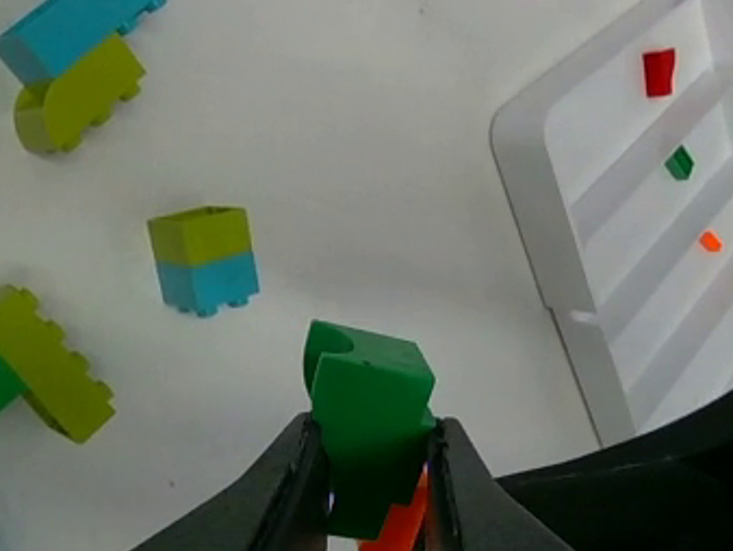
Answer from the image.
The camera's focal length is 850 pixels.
Prompt: How far is the spot at pixel (677, 374) away from the spot at pixel (85, 480) in inches? Leave out the unit.
Response: 17.5

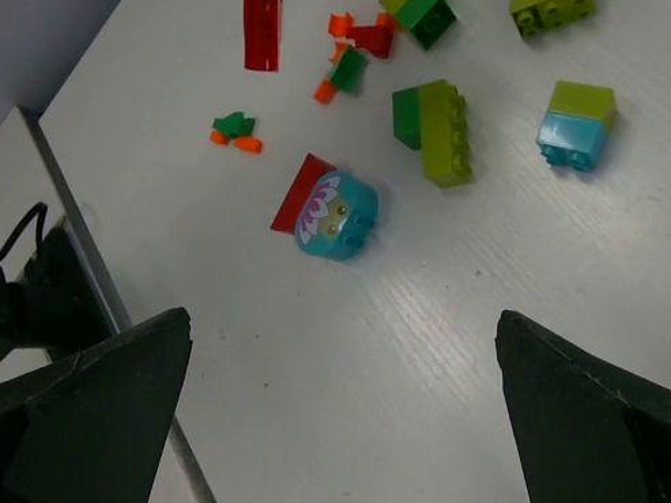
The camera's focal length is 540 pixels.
Prompt: How far is the spot at pixel (645, 36) away from the spot at pixel (464, 181) in inches? Leave out the unit.
Response: 5.4

